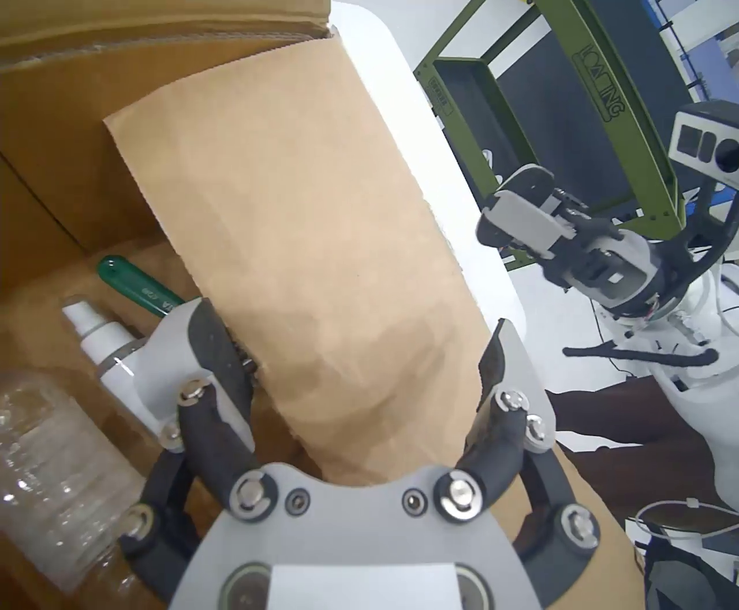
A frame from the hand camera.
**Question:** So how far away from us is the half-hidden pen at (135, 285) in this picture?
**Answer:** 199 millimeters.

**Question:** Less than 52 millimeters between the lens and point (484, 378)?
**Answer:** No.

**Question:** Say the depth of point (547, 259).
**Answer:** 181 millimeters.

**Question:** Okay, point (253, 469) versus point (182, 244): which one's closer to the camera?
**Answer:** Point (253, 469).

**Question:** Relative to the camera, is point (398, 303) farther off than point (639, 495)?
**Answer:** No.

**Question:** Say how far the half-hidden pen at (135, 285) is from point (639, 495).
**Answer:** 992 millimeters.

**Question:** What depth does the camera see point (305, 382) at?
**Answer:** 128 millimeters.

